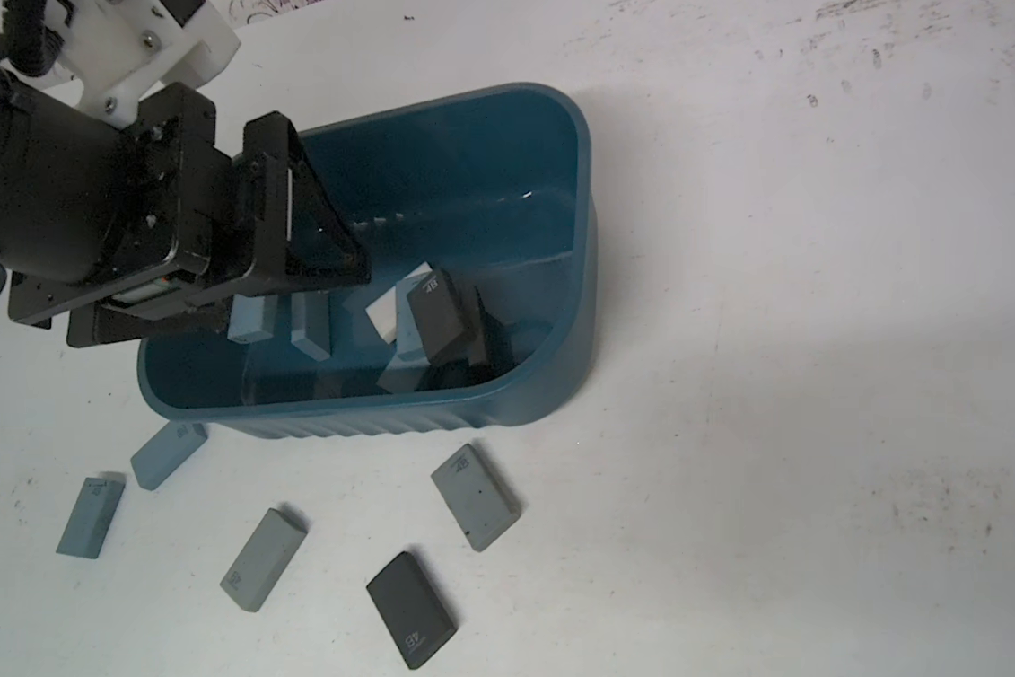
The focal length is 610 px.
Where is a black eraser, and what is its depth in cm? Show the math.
Pixel: (408, 602)
Edge pixels: (385, 565), (434, 651)
Span in the image = √((434 - 385)² + (651 - 565)²) = 99 px
True span ≈ 4.5 cm
Distance = focal length × true span / span in the image = 610 × 4.5 / 99 = 27.7 cm
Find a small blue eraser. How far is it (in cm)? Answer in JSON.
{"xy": [97, 501], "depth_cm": 37.0}
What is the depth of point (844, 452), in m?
0.259
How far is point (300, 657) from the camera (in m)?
0.300
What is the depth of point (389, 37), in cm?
47.9
